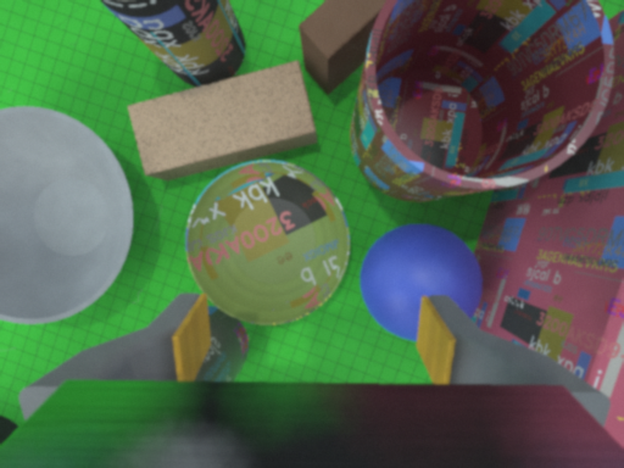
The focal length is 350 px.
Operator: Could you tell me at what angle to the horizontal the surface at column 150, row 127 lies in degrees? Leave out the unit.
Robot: 0
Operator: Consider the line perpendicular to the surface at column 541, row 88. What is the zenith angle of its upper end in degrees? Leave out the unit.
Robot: 90
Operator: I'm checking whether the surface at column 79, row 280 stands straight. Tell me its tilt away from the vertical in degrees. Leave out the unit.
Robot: 44
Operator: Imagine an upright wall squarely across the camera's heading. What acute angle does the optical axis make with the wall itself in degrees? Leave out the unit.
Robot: 3
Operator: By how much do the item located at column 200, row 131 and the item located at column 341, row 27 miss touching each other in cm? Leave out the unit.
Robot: 0.6
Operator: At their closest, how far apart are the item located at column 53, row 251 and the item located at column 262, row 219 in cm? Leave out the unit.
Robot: 2.9
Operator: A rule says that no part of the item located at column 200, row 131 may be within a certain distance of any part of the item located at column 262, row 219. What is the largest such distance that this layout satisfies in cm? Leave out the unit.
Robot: 0.7
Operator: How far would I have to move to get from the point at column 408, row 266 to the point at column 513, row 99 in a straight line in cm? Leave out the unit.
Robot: 10.8
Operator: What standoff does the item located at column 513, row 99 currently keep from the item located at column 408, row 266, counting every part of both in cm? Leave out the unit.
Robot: 1.4
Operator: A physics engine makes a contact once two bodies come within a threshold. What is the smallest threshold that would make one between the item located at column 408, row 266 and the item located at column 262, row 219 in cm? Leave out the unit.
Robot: 0.9
